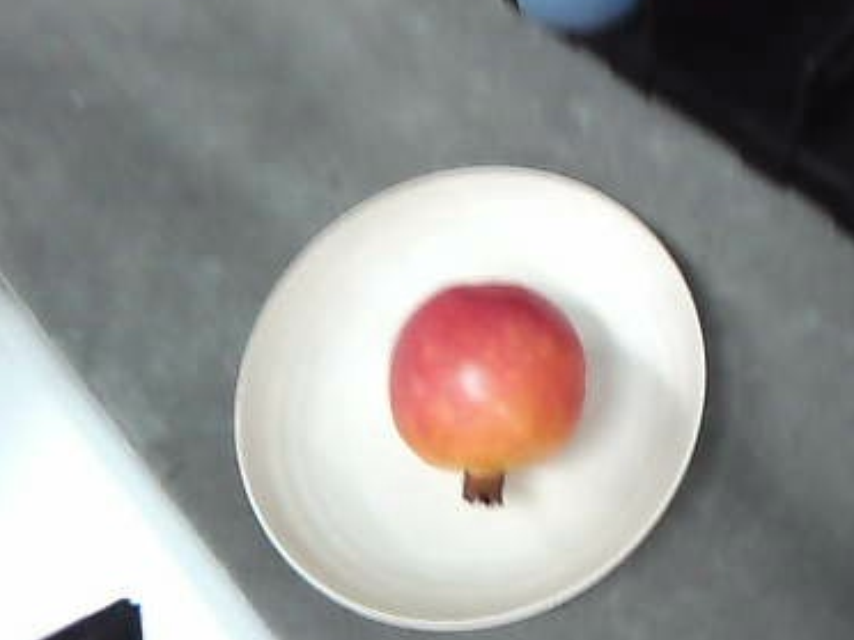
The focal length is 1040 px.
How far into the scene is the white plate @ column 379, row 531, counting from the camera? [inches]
Roughly 17.1 inches from the viewpoint.

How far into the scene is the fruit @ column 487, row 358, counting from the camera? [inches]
Roughly 14.9 inches from the viewpoint.

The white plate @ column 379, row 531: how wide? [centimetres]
roughly 19.9 centimetres

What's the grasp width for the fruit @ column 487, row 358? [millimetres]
I'd estimate 77 millimetres.

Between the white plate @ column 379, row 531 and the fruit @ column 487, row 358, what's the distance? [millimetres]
About 101 millimetres.

